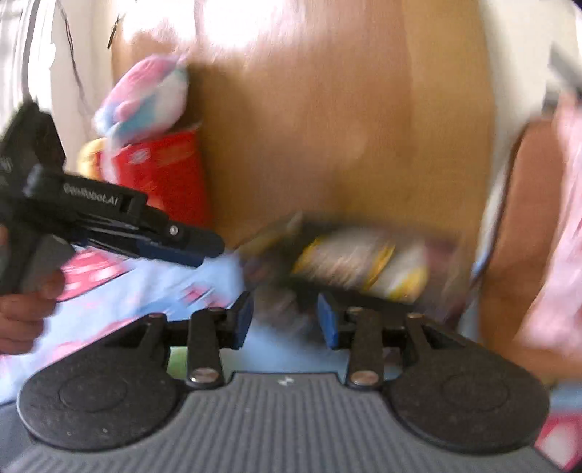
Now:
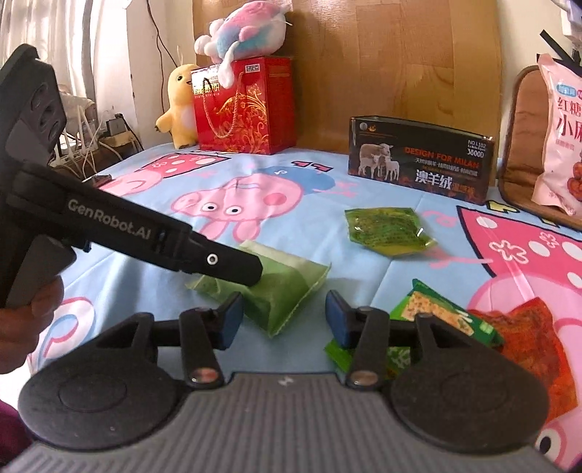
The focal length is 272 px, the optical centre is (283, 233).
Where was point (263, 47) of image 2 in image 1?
[151, 125]
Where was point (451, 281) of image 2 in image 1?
out of view
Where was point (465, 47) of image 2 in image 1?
[431, 95]
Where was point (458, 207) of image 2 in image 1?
hidden
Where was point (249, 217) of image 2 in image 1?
hidden
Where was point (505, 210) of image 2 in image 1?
hidden
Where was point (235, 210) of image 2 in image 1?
hidden
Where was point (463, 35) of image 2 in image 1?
[429, 76]
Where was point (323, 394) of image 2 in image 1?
on the gripper
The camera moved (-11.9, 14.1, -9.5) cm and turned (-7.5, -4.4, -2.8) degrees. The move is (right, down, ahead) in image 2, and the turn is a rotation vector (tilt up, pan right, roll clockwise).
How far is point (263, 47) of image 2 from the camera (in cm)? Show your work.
Same point in image 1: (151, 125)
Lens distortion: too large to triangulate
Depth by eye ~ 42.7 cm
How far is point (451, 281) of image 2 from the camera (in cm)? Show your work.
Same point in image 1: out of view, so can't triangulate
Depth by eye ~ 16.8 cm
